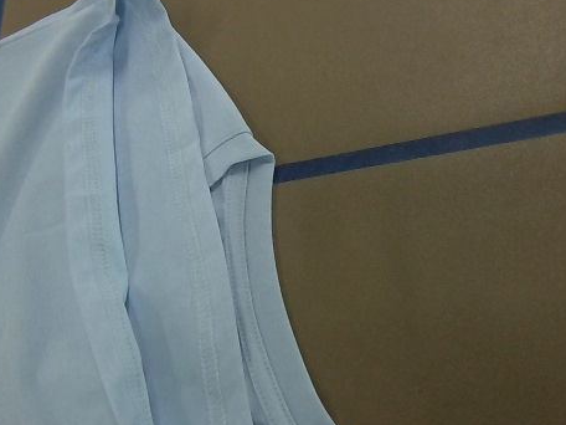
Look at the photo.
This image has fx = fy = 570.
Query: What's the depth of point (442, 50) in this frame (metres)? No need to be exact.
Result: around 0.29 m
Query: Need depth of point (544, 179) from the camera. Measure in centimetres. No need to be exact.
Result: around 26 cm
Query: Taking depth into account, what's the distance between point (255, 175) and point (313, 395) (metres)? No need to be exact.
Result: around 0.11 m
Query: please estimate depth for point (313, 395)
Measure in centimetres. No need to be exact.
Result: around 25 cm
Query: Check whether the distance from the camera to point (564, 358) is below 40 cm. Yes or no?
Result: yes
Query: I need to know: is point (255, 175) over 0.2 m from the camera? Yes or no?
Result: yes
